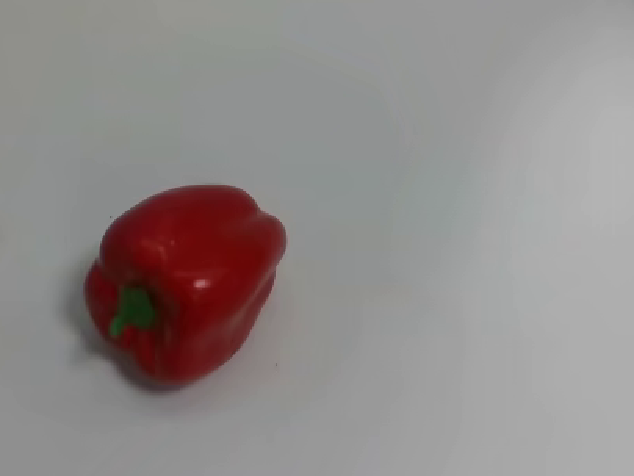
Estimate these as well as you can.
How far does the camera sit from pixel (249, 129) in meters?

Around 0.527 m.

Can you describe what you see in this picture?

A shiny red bell pepper with a green stem lies on its side on a plain whitish-grey surface.

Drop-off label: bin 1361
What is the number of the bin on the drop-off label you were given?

The drop-off label says bin 1361.

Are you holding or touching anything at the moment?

No, nothing is seen being held or touched, and no gripper fingers are visible in the photo.

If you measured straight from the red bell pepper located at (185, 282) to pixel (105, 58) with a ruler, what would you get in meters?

Around 0.241 m.

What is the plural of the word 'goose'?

Geese

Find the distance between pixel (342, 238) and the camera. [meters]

Around 0.479 m.

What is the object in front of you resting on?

The red bell pepper is resting on a plain, pale surface.

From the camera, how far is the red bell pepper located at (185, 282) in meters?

Around 0.370 m.

